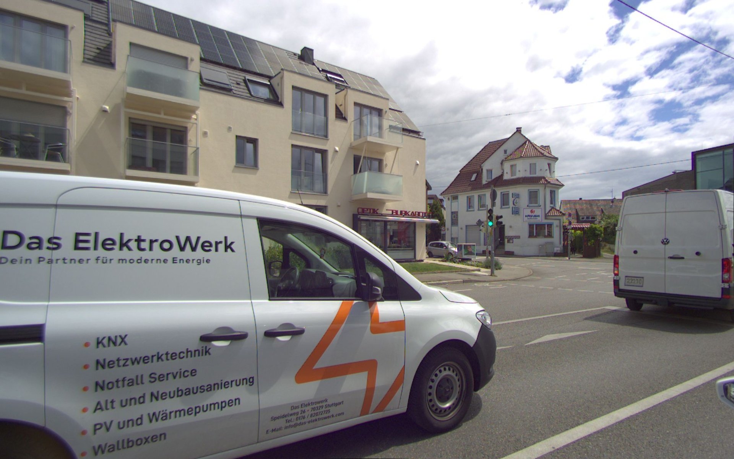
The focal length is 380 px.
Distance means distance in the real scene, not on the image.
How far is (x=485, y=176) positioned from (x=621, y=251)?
124 feet

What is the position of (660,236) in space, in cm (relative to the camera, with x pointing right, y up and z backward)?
(565, -9, -730)

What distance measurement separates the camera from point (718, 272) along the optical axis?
6797mm

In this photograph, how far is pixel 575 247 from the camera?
46.4m

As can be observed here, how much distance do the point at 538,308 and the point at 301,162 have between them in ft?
44.0

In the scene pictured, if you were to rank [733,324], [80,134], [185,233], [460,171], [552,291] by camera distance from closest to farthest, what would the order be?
[185,233] < [733,324] < [552,291] < [80,134] < [460,171]

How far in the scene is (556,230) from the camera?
39.3 meters

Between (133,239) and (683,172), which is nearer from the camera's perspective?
(133,239)

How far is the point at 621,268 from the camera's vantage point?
7.92m

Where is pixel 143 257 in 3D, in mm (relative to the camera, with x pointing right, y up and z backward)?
(-1189, -129, -1974)

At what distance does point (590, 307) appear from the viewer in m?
8.71

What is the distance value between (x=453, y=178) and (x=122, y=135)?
40.0m

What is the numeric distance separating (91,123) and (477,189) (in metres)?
38.6

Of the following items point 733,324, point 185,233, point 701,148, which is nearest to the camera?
point 185,233

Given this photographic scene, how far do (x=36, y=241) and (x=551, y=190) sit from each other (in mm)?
44640

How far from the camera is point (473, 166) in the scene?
46.7 metres

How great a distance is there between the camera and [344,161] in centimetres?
1988

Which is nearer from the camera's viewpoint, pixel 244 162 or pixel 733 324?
pixel 733 324

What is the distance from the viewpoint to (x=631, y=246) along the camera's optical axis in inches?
306

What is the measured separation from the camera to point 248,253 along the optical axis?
7.59 feet

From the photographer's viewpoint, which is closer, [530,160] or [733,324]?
[733,324]

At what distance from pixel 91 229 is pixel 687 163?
150ft

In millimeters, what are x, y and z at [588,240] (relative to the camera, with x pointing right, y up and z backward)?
(23011, -857, -39595)
